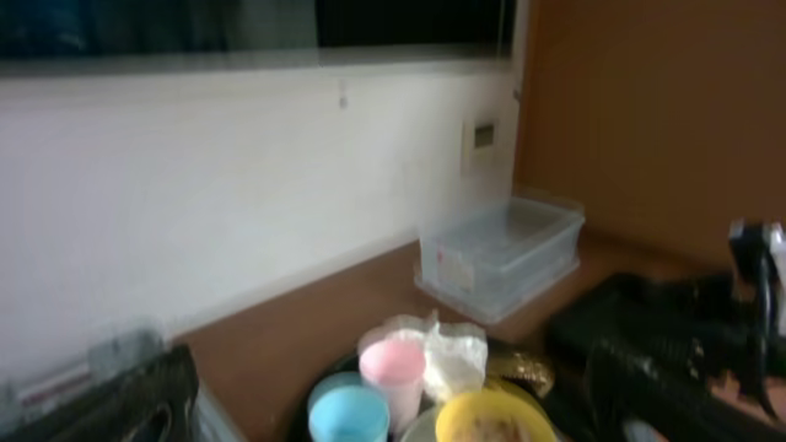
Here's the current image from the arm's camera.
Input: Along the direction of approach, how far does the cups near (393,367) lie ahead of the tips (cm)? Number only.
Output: 27.8
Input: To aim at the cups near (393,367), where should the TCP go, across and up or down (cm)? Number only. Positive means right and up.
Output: [+0.0, -29.2]
